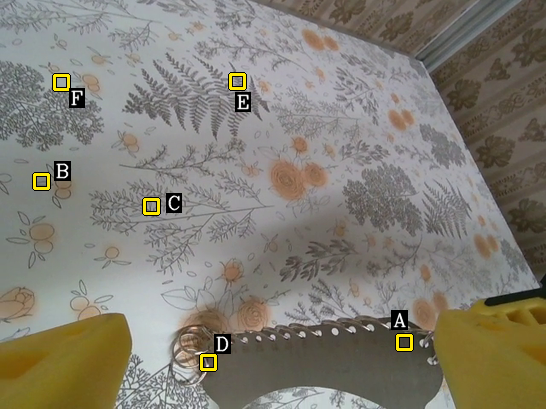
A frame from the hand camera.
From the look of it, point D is 0.223 metres from the camera.
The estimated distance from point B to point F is 0.088 metres.
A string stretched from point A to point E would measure 0.308 metres.
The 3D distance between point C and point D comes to 0.121 metres.
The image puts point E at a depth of 0.364 metres.
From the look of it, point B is 0.220 metres from the camera.
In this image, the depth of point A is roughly 0.156 metres.
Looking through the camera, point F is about 0.255 metres away.
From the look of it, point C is 0.254 metres from the camera.
